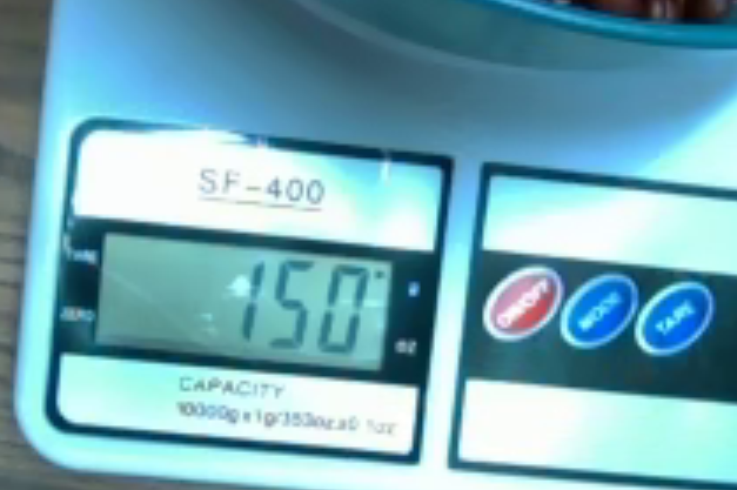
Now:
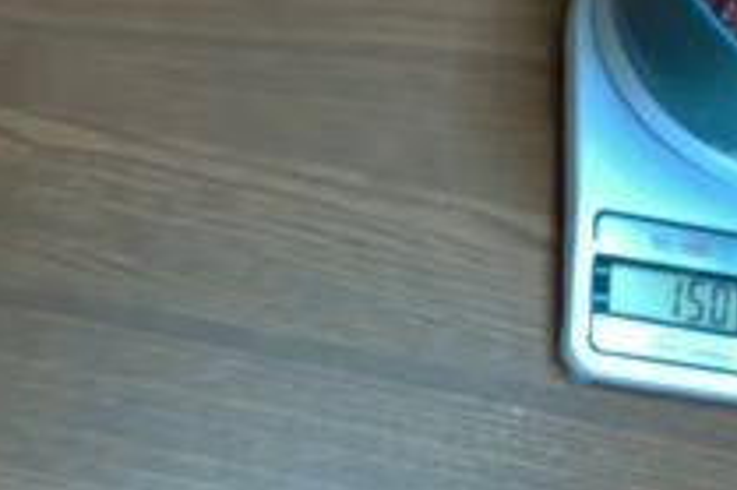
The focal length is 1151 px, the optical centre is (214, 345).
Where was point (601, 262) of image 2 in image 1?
[83, 236]
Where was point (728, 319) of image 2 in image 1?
[358, 339]
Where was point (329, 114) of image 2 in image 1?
out of view
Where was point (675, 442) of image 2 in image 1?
out of view
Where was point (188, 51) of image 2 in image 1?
out of view
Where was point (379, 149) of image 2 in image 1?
out of view
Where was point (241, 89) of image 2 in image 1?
out of view
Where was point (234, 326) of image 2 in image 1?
out of view
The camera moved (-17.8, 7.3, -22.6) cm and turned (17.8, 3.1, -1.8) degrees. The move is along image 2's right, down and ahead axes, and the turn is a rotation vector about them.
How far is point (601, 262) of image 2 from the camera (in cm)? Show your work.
In image 1: (83, 236)
Lens distortion: small
Corrected for the turn = (83, 236) rotated by (-17.8, -3.1, 1.8) degrees = (14, 593)
Parallax in x = 14 - 601 = -587 px
Pixels from centre = 14 - 214 = -200 px
Depth = (focal length * move right - pixels from centre * move ahead) / parallax = (1151 * (-17.8) - (-200) * (-22.6)) / (-587) = (-20487.8 - 4520) / (-587) = -25007.8 / (-587) = 42.6 cm
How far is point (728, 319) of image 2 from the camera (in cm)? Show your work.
In image 1: (358, 339)
Lens distortion: small
Corrected for the turn = (358, 339) rotated by (-17.8, -3.1, 1.8) degrees = (294, 711)
Parallax in x = 294 - 728 = -434 px
Pixels from centre = 294 - 214 = 80 px
Depth = (focal length * move right - pixels from centre * move ahead) / parallax = (1151 * (-17.8) - 80 * (-22.6)) / (-434) = (-20487.8 - (-1808)) / (-434) = -18679.8 / (-434) = 43.0 cm
